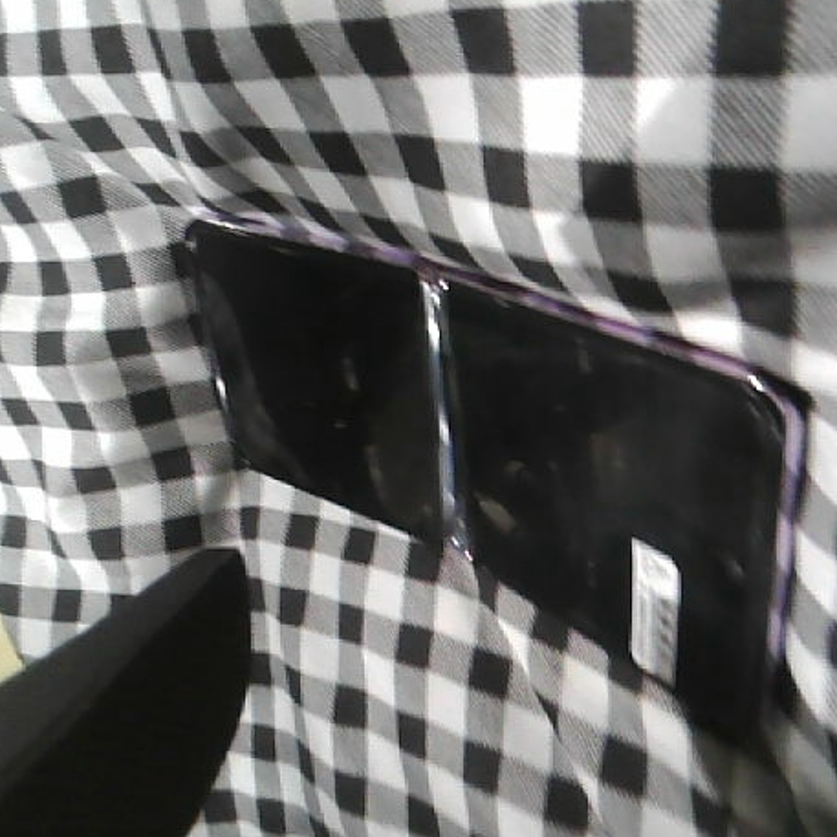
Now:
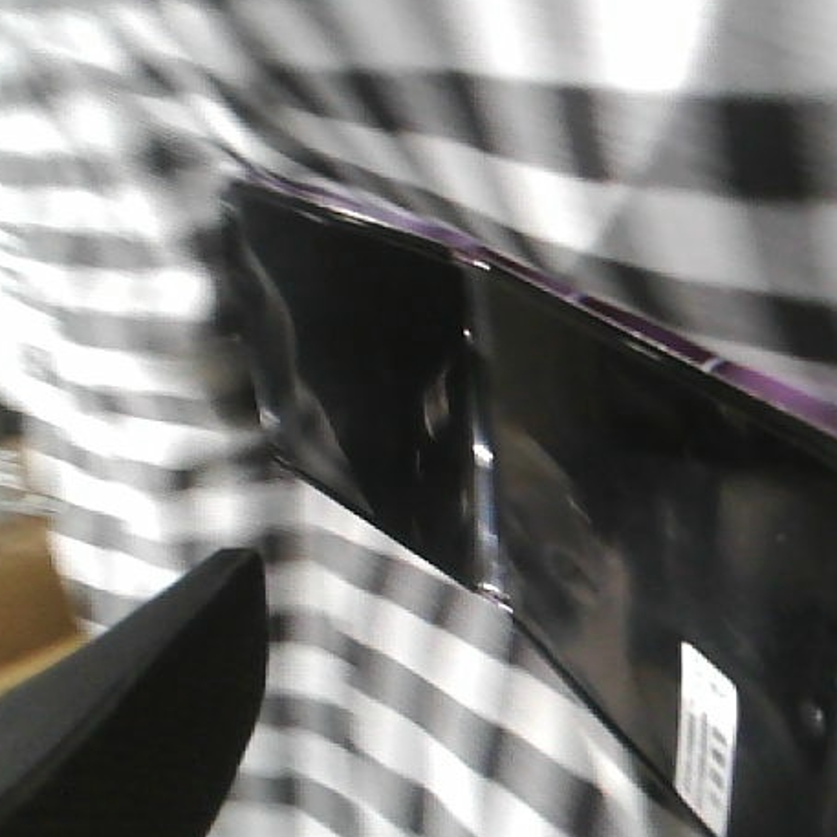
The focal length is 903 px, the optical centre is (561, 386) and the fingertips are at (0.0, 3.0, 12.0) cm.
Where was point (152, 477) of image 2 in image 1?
[63, 477]
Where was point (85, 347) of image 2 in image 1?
out of view
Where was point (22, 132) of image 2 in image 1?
out of view
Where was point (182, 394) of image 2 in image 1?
[93, 402]
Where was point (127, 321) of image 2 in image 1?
[34, 340]
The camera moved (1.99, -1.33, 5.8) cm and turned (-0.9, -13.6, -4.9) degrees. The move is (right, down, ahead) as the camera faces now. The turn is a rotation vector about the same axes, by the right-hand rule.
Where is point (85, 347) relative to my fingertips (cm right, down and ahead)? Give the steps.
In image 1: out of view, so can't triangulate
Depth by eye ≈ 22.0 cm
Right of the camera = (x - centre x) * depth / focal length = (85 - 561) * 22.0 / 903 = -11.6 cm
Down from the camera = (y - centre y) * depth / focal length = (347 - 386) * 22.0 / 903 = -1.0 cm
From the fingertips = (right, down, depth) - fingertips = (-11.6, -1.0, 22.0) - (0.0, 3.0, 12.0) = (-11.6, -4.0, 10.0) cm
If I closed now, would that point be between the fingertips? no
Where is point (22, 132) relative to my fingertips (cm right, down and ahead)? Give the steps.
In image 1: out of view, so can't triangulate
Depth by eye ≈ 21.1 cm
Right of the camera = (x - centre x) * depth / focal length = (22 - 561) * 21.1 / 903 = -12.6 cm
Down from the camera = (y - centre y) * depth / focal length = (132 - 386) * 21.1 / 903 = -5.9 cm
From the fingertips = (right, down, depth) - fingertips = (-12.6, -5.9, 21.1) - (0.0, 3.0, 12.0) = (-12.6, -8.9, 9.1) cm
If I closed now, would that point be between the fingertips? no
